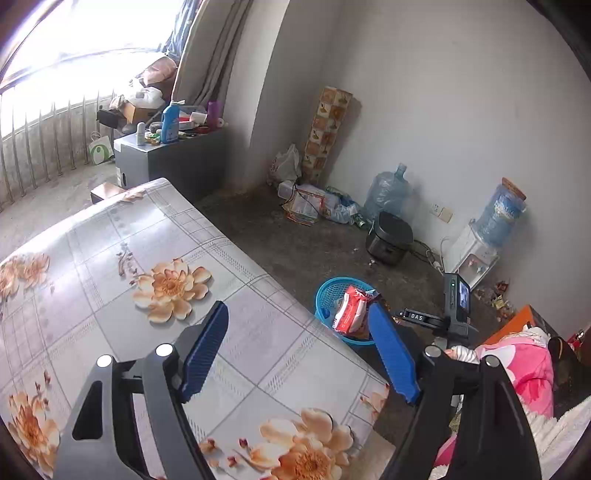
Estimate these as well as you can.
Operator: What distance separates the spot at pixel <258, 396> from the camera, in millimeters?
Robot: 184 mm
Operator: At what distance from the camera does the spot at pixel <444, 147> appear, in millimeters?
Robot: 1158 mm
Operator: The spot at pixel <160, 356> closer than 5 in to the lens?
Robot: yes
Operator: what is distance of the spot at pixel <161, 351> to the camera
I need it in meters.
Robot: 0.065 m
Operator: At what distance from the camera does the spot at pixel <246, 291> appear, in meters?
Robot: 0.279 m
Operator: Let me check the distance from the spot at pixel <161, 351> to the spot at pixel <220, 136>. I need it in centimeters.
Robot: 127.3 cm
